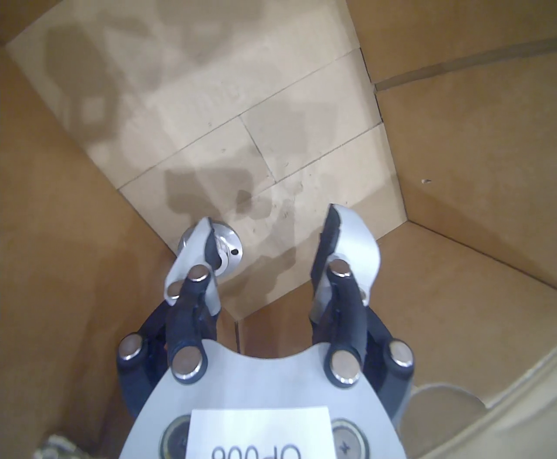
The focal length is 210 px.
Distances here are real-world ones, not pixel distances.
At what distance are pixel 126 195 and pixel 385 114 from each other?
0.228 metres

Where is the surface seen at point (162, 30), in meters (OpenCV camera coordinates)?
(-0.073, -0.129, 0.132)

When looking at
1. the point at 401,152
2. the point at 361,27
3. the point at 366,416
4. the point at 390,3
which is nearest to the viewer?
the point at 366,416

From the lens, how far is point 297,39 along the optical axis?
149 mm

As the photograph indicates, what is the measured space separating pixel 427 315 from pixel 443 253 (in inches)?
2.47

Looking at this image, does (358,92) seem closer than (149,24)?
No

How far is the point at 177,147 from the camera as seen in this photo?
159 millimetres

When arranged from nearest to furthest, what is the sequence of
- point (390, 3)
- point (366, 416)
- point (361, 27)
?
point (366, 416)
point (390, 3)
point (361, 27)

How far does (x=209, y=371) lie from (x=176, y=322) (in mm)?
21

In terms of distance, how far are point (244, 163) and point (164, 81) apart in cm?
8.0

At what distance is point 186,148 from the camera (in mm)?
161

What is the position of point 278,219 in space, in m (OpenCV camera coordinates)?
(0.007, -0.002, 0.197)

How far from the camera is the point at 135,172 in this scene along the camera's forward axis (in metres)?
0.159

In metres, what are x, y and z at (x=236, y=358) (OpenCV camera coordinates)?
(-0.010, 0.040, 0.060)

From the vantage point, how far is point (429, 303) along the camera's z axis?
0.152 meters

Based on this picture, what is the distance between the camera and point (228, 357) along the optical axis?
0.197 feet

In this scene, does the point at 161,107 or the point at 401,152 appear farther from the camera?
the point at 401,152

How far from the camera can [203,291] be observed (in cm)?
8.2

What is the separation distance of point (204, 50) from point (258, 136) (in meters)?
0.069

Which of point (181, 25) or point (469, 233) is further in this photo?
point (469, 233)

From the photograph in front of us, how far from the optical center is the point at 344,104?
0.172 meters

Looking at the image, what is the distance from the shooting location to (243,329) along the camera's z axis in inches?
8.64

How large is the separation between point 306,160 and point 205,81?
9.8 centimetres
